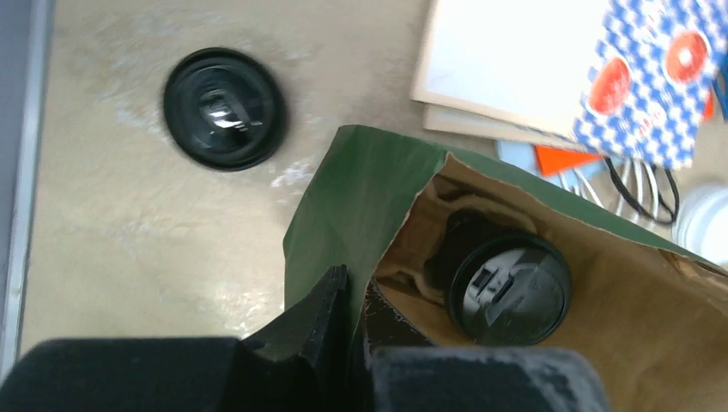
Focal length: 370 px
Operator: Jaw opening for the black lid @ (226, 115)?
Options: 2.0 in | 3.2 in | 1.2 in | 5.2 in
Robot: 3.2 in
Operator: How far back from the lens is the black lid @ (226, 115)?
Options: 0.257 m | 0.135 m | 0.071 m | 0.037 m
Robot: 0.257 m
